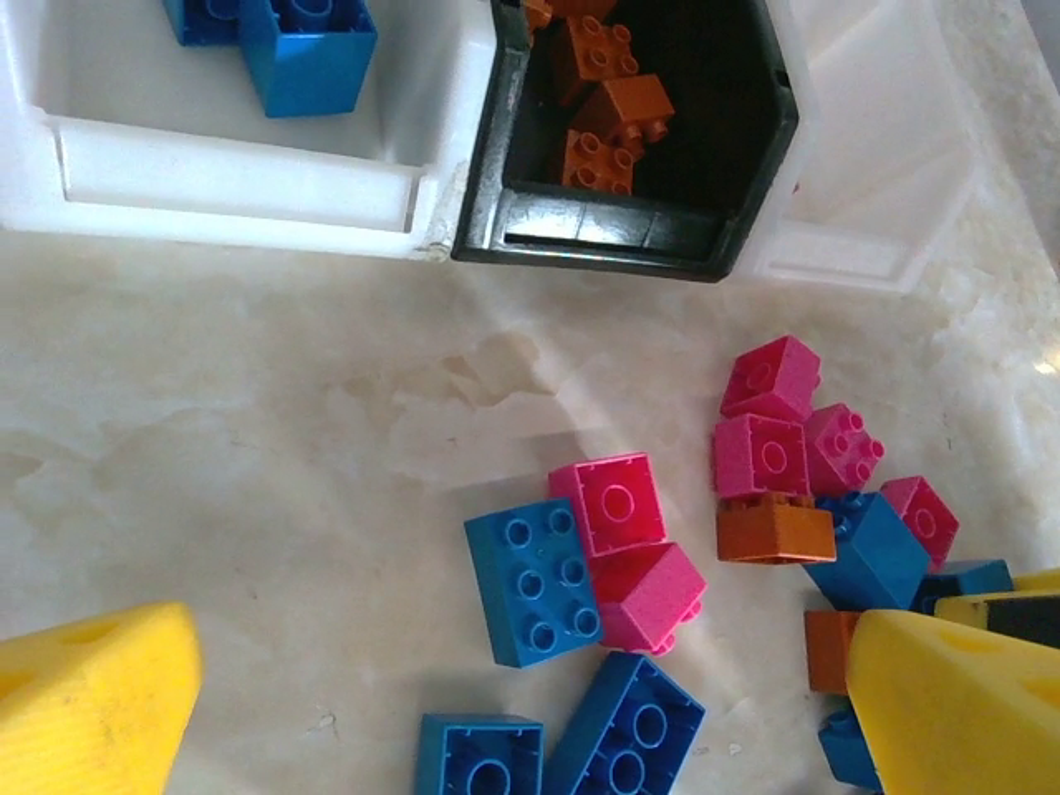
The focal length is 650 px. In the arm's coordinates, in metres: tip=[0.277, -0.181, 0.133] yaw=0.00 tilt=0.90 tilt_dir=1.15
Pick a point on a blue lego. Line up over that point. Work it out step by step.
Blue lego: at (539, 600)
Spot straight below the gripper: (337, 635)
Offset right in the image: about 0.056 m
Offset up in the image: about 0.012 m
Image right, in the arm's axes = (cos(yaw), sin(yaw)) = (cos(0.00), sin(0.00)) = (1.000, 0.000)
Image up, in the arm's axes = (-sin(yaw), cos(yaw)) = (0.000, 1.000)
Move = offset right * image right + offset up * image up = 0.056 * (1.000, 0.000) + 0.012 * (0.000, 1.000) = (0.056, 0.012) m
New position = tip + move = (0.277, -0.181) + (0.056, 0.012) = (0.333, -0.169) m
Length of the move = sqrt(0.056^2 + 0.012^2) = 0.057 m
Lined up to begin with (within 0.02 m)? 0.057 >= 0.02, so no
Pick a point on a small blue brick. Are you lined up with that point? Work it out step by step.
Small blue brick: at (472, 754)
Spot straight below the gripper: (337, 635)
Offset right in the image: about 0.036 m
Offset up in the image: about -0.031 m
Image right, in the arm's axes = (cos(yaw), sin(yaw)) = (cos(0.00), sin(0.00)) = (1.000, 0.000)
Image up, in the arm's axes = (-sin(yaw), cos(yaw)) = (0.000, 1.000)
Move = offset right * image right + offset up * image up = 0.036 * (1.000, 0.000) + (-0.031) * (0.000, 1.000) = (0.036, -0.031) m
New position = tip + move = (0.277, -0.181) + (0.036, -0.031) = (0.313, -0.212) m
Length of the move = sqrt(0.036^2 + (-0.031)^2) = 0.048 m
Lined up (within 0.02 m)? 0.048 >= 0.02, so no
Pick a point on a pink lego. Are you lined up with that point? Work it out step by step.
Pink lego: at (774, 380)
Spot straight below the gripper: (337, 635)
Offset right in the image: about 0.156 m
Offset up in the image: about 0.100 m
Image right, in the arm's axes = (cos(yaw), sin(yaw)) = (cos(0.00), sin(0.00)) = (1.000, 0.000)
Image up, in the arm's axes = (-sin(yaw), cos(yaw)) = (0.000, 1.000)
Move = offset right * image right + offset up * image up = 0.156 * (1.000, 0.000) + 0.100 * (0.000, 1.000) = (0.156, 0.100) m
New position = tip + move = (0.277, -0.181) + (0.156, 0.100) = (0.433, -0.081) m
Length of the move = sqrt(0.156^2 + 0.100^2) = 0.185 m
Lined up (within 0.02 m)? 0.185 >= 0.02, so no
